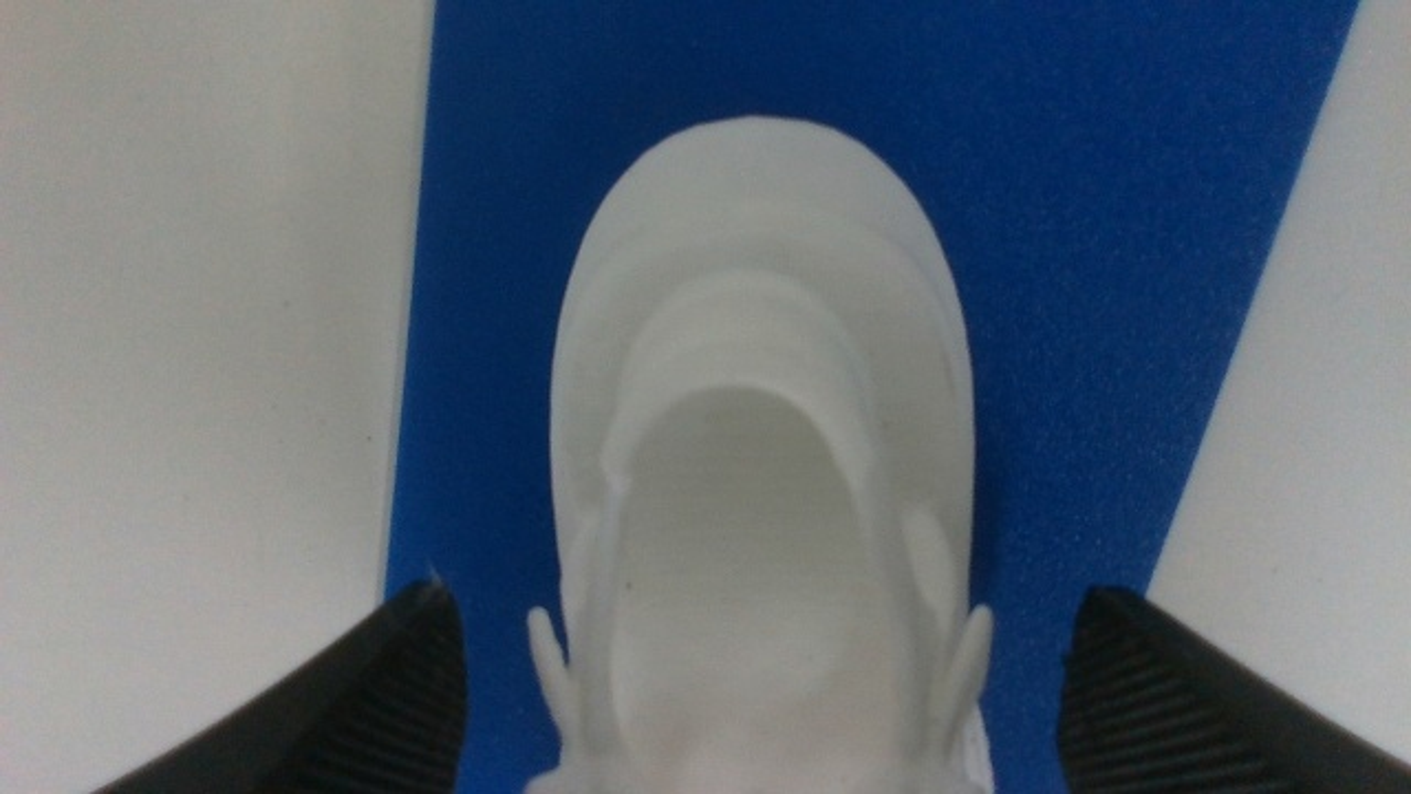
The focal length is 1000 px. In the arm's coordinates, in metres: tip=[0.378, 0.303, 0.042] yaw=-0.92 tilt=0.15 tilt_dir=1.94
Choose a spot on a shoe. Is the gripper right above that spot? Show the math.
Shoe: at (761, 426)
Where the gripper would land: (781, 547)
Error right in the image ≈ -0.003 m
Error up in the image ≈ 0.019 m
Image right, in the arm's axes = (cos(yaw), sin(yaw)) = (cos(-0.92), sin(-0.92)) = (0.606, -0.796)
Image up, in the arm's axes = (-sin(yaw), cos(yaw)) = (0.796, 0.606)
Move = error right × image right + error up × image up = -0.003 × (0.606, -0.796) + 0.019 × (0.796, 0.606) = (0.013, 0.014) m
Goal = tip + move = (0.378, 0.303) + (0.013, 0.014) = (0.391, 0.317) m
Distance to move = √(0.013² + 0.014²) = 0.019 m
Lined up (within 0.02 m)? 0.019 < 0.02, so yes
